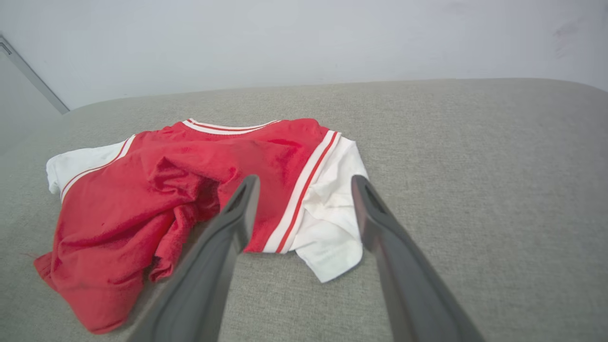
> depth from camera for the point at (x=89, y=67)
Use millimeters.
It's about 661 mm away.
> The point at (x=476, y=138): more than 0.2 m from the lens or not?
Yes.
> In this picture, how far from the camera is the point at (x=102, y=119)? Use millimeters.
It's roughly 433 mm from the lens.
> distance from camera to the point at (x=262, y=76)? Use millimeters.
About 576 mm.
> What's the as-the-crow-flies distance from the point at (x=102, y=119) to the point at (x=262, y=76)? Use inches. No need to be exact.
Close to 14 in.
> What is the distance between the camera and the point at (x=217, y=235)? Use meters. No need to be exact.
About 0.07 m.
